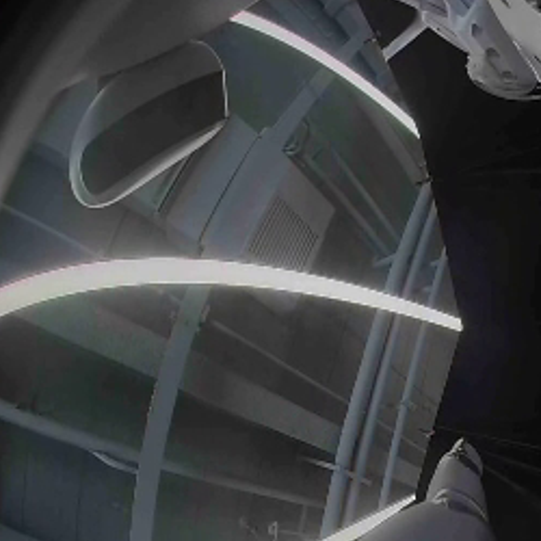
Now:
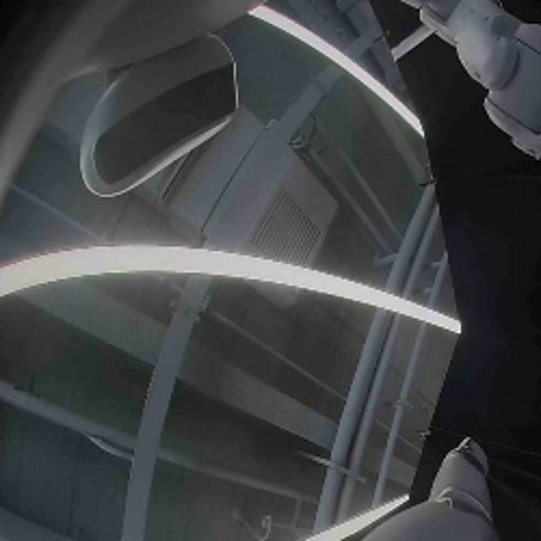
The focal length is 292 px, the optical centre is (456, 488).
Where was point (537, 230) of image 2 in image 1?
[536, 223]
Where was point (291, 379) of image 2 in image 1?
[293, 385]
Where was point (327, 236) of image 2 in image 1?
[325, 241]
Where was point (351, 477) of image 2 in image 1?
[356, 480]
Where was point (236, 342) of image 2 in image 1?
[237, 351]
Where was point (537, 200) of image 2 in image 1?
[535, 192]
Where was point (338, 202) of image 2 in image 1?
[334, 206]
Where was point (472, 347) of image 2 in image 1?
[474, 344]
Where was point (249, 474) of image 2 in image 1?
[255, 482]
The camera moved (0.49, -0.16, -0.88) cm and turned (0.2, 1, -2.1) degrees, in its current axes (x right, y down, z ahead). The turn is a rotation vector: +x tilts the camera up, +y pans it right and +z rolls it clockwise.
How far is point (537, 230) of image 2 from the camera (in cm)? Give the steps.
Same point in image 1: (536, 223)
Lens distortion: too large to triangulate
Depth by eye ≈ 106.6 cm
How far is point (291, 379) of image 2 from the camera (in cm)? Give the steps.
Same point in image 1: (293, 385)
Lens distortion: too large to triangulate
Depth by eye ≈ 198.1 cm
